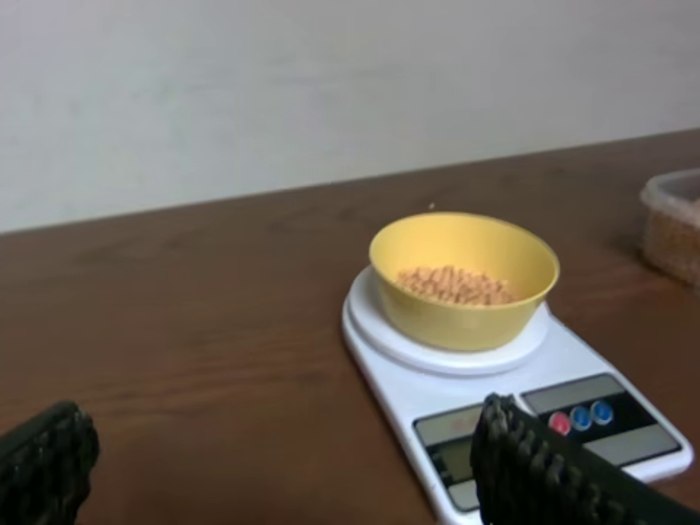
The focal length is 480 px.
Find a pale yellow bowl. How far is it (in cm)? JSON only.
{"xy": [477, 242], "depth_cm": 36.1}
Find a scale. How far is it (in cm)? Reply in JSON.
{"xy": [432, 384], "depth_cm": 29.9}
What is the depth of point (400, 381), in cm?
30.3
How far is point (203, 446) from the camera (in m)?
0.292
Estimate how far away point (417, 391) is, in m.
0.295
